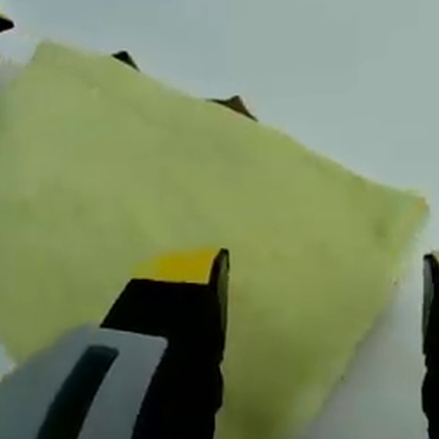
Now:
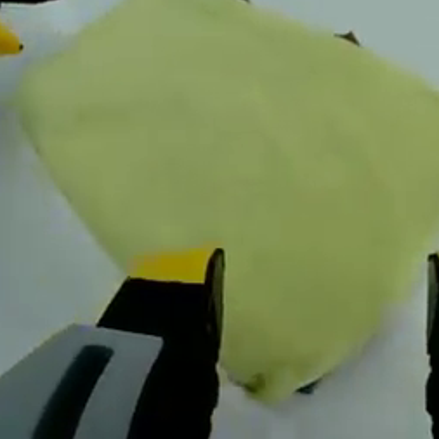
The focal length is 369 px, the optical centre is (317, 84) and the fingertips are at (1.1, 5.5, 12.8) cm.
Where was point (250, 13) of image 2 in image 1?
[134, 81]
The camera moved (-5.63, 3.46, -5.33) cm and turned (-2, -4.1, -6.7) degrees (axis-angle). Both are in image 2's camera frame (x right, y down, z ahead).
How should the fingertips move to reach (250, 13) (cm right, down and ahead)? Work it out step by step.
In image 1: (134, 81)
Lens distortion: too large to triangulate
Depth ≈ 30.3 cm
Right of the camera ≈ -5.7 cm
Down from the camera ≈ -6.1 cm
From the fingertips = (right, down, depth) - fingertips = (-5.7, -6.1, 30.3) - (1.1, 5.5, 12.8) = (-6.8, -11.6, 17.5) cm
If I closed now, would that point be between the fingertips? no
